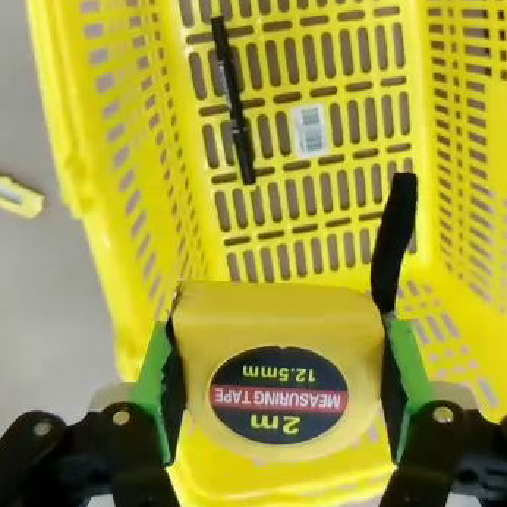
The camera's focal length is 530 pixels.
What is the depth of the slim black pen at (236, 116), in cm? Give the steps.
Actual span ≈ 12.4 cm
Edge pixels: (215, 17), (250, 183)
Apparent span = sqrt((250 - 215)^2 + (183 - 17)^2) = 170 px
Depth = focal length * actual span / apparent span = 530 * 12.4 / 170 = 38.7 cm
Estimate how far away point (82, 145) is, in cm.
20.2
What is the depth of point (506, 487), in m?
0.088
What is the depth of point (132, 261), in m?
0.240
